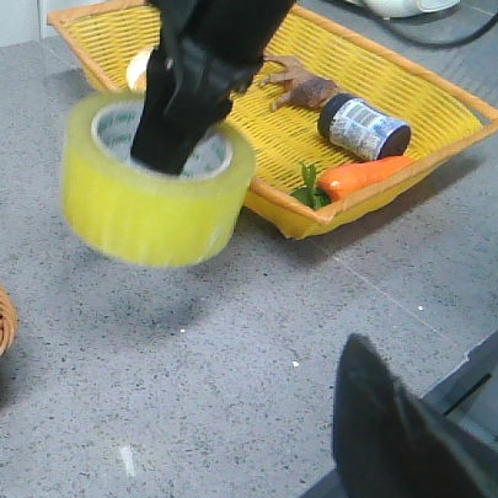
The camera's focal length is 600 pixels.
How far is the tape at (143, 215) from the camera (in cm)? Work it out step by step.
Actual span ≈ 10.0 cm
Edges: (64, 155), (237, 212)
Span in pixels = √((237 - 64)² + (212 - 155)²) = 182 px
Distance = focal length × actual span / span in pixels = 600 × 10.0 / 182 = 33.0 cm
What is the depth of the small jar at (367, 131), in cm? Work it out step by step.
Actual span ≈ 8.9 cm
Edges: (322, 108), (405, 150)
Span in pixels = √((405 - 322)² + (150 - 108)²) = 93 px
Distance = focal length × actual span / span in pixels = 600 × 8.9 / 93 = 57.4 cm
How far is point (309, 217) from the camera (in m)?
0.420
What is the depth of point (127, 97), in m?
0.368
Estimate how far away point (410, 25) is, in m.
0.901
